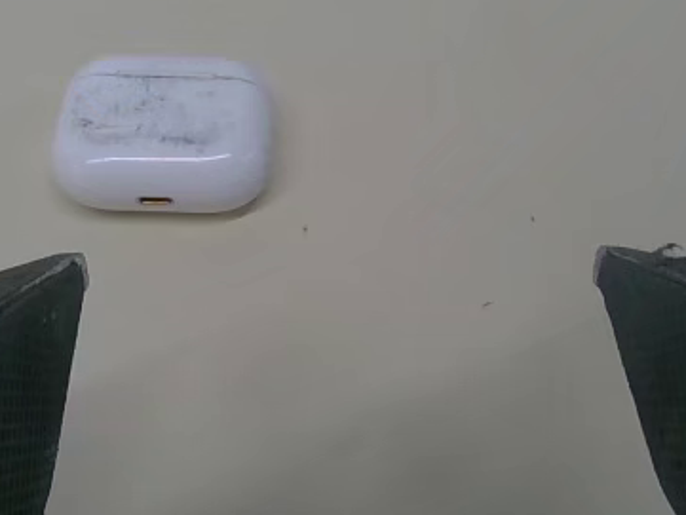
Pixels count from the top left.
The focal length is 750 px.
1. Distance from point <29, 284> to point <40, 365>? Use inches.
around 0.4 in
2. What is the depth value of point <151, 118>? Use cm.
around 16.0 cm
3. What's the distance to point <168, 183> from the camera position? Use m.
around 0.157 m
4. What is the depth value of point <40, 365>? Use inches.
around 3.2 in
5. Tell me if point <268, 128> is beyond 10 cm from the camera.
yes
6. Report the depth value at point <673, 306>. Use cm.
around 8.6 cm
